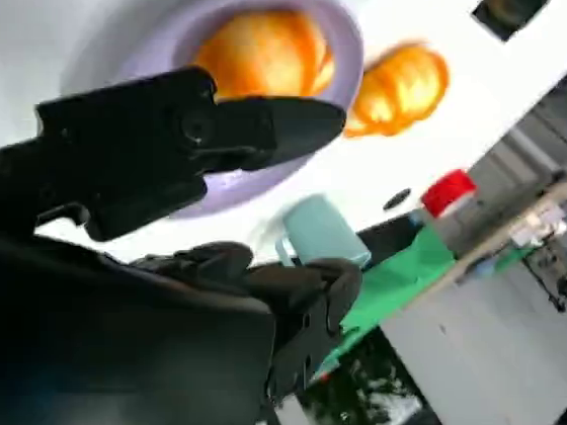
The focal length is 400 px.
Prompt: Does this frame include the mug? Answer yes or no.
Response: yes

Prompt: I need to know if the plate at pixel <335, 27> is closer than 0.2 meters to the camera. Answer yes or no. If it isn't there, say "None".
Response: no

